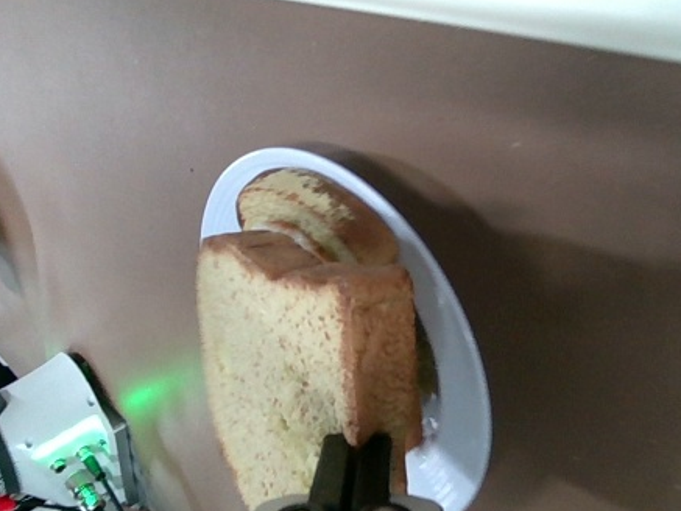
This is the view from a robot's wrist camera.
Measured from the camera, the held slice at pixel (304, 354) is 16.5 centimeters away.
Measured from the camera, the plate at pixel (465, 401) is 26.2 centimeters away.
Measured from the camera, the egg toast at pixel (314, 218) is 26.5 centimeters away.
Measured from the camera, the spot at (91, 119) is 53.1 centimeters away.
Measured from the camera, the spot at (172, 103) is 42.2 centimeters away.
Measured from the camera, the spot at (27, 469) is 73.3 centimeters away.
